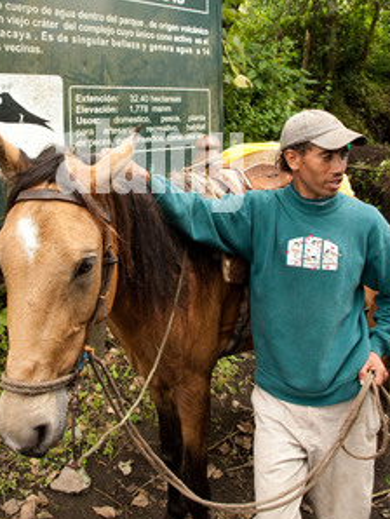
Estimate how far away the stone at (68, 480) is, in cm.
340.4
